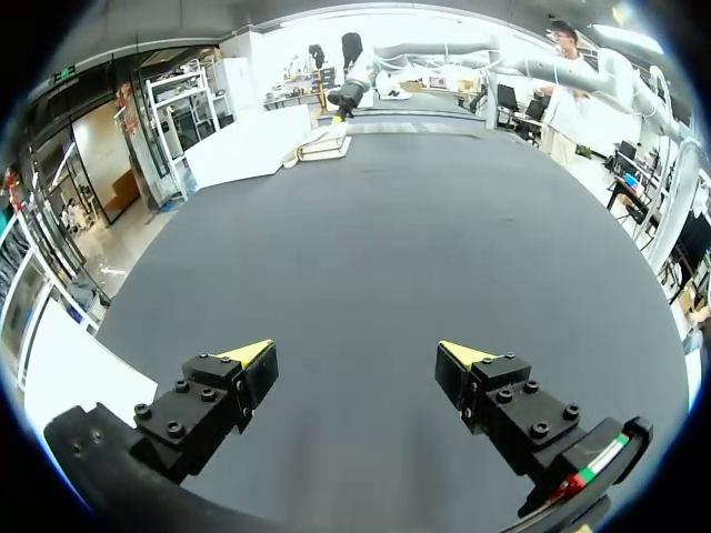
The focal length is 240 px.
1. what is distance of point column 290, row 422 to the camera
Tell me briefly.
18.6 cm from the camera.
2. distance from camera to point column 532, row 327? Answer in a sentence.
The depth is 22.4 cm.
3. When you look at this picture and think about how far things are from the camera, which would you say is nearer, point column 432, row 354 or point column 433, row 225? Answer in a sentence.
Pretty sure it's point column 432, row 354.
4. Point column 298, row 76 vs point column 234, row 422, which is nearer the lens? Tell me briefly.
Closer: point column 234, row 422
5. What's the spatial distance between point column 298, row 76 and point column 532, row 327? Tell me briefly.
Roughly 568.1 cm in a straight line.
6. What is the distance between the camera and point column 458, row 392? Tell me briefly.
8.1 cm from the camera.
